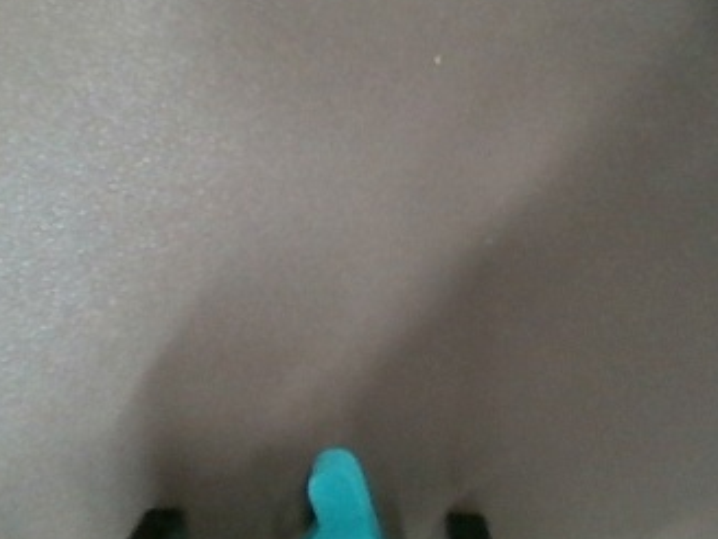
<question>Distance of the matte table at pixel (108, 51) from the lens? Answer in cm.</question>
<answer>about 14 cm</answer>
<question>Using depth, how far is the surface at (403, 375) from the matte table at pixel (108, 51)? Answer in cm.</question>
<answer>about 7 cm</answer>
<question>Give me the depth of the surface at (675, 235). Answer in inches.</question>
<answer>about 6 in</answer>
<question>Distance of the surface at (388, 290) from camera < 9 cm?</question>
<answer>no</answer>
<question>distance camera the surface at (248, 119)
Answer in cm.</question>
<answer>about 14 cm</answer>
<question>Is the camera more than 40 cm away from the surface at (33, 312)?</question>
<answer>no</answer>
